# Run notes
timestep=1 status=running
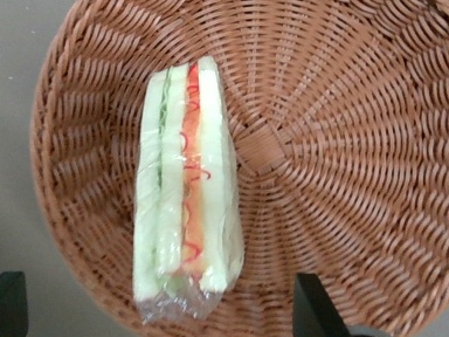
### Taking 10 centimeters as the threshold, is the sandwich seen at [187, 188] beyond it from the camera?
Yes.

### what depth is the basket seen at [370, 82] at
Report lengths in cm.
Approximately 30.1 centimeters.

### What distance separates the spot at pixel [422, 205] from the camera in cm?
Approximately 31.6 centimeters.

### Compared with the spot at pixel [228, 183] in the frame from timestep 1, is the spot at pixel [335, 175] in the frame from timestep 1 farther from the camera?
Yes.

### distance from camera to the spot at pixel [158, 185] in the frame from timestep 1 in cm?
Approximately 24.7 centimeters.

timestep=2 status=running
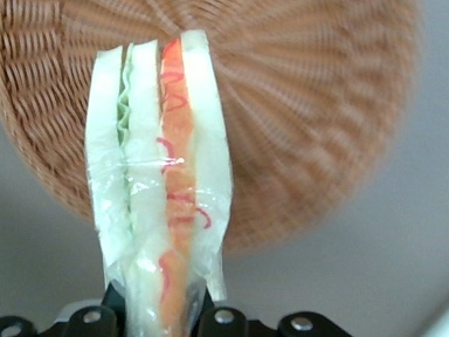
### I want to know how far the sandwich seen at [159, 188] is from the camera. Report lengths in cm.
Approximately 13.7 centimeters.

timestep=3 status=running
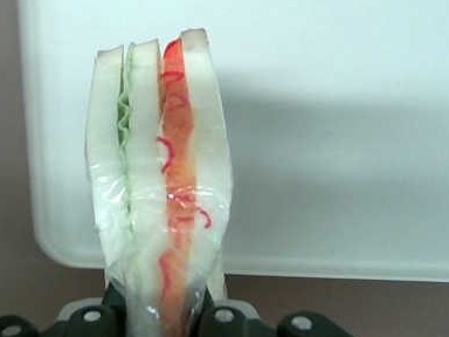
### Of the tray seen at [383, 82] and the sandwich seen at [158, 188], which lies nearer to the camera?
The sandwich.

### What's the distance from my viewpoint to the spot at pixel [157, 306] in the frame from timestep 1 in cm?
Approximately 22.3 centimeters.

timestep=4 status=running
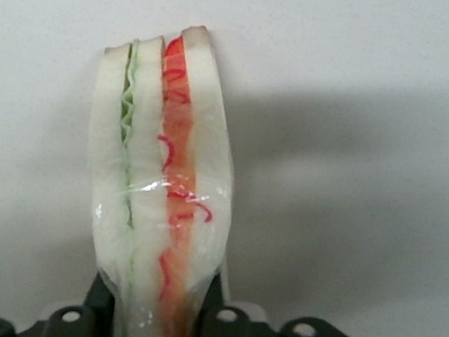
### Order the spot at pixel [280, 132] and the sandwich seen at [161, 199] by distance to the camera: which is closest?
The sandwich seen at [161, 199].

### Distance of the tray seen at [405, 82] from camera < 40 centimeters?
Yes.

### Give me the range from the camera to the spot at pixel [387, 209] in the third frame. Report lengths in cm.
Approximately 37.1 centimeters.

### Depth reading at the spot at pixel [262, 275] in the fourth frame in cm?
Approximately 23.5 centimeters.

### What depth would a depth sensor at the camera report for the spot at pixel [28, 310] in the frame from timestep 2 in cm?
Approximately 41.9 centimeters.

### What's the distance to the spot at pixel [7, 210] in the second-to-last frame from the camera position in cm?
Approximately 35.9 centimeters.

